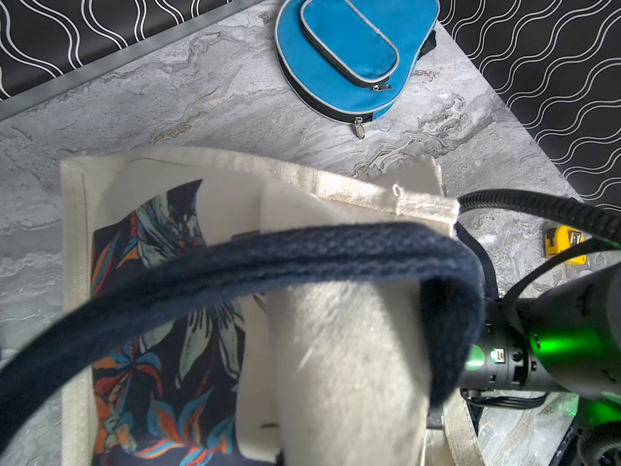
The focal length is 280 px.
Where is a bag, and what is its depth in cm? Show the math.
Position in the image: (350, 45)
Edges: (281, 69), (413, 69)
Size in pixels = 413 - 281 = 132 px
Real size ~ 18.9 cm
Distance from the camera = focal length * real size / size in pixels = 280 * 18.9 / 132 = 40.1 cm
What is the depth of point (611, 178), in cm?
46.3
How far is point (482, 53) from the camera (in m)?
0.512
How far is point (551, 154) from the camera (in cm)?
51.6
